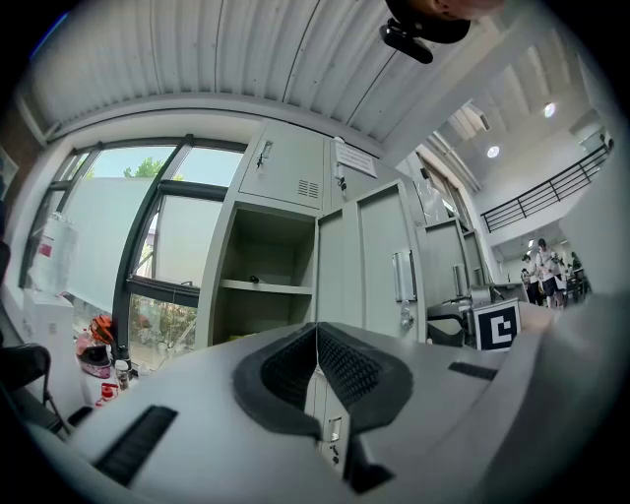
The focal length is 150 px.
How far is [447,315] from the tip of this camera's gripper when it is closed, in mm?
208

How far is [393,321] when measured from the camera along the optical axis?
0.224 metres

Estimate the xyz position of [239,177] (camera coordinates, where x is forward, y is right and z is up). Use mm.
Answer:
(389, -227, 220)

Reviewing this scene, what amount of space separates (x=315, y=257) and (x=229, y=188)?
0.315 meters

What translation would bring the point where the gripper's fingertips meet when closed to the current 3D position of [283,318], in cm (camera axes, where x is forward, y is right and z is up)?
(56.1, -16.5, -27.1)

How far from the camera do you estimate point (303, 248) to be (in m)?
0.578

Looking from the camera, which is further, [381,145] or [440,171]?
[440,171]

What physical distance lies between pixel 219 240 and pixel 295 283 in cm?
36.8

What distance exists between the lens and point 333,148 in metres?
0.577

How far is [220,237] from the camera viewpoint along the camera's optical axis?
32.7cm

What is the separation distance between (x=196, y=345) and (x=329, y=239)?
1.353ft

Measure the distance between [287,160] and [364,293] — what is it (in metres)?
0.483

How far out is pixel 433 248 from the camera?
1.344 ft

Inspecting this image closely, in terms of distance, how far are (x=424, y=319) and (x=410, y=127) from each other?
5.795 feet

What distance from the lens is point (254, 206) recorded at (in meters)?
0.389

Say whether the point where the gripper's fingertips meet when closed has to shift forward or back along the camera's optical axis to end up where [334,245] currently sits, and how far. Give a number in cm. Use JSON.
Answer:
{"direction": "forward", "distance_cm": 27.1}

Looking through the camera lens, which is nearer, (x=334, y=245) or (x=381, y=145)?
(x=334, y=245)

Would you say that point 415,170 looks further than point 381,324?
Yes

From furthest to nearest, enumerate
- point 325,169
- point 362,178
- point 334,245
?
point 362,178 → point 325,169 → point 334,245

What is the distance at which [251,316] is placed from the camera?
0.623 m

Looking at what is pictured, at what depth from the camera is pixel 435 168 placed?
3.519 m

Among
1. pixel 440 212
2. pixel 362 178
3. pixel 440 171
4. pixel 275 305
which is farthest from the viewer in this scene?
pixel 440 171

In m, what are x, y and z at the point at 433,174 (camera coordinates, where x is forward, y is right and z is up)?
(3.212, 3.275, 2.131)

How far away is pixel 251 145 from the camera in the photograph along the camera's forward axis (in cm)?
43.8

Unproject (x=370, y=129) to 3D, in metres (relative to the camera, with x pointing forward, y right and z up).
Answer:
(1.335, 0.617, 1.371)

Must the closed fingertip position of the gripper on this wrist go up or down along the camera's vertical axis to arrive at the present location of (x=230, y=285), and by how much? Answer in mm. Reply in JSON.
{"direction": "down", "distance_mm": 37}

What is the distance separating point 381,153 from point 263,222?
169.8 centimetres
